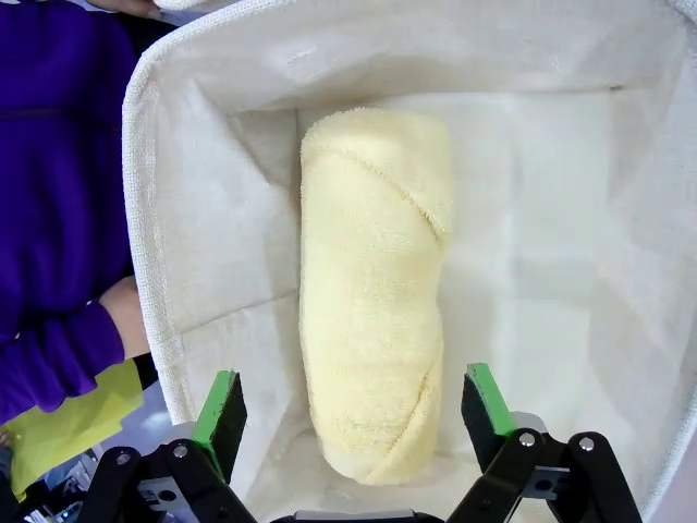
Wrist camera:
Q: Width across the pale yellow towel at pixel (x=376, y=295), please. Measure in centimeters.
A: 7.2cm
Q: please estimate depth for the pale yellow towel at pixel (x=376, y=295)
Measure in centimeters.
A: 18.7cm
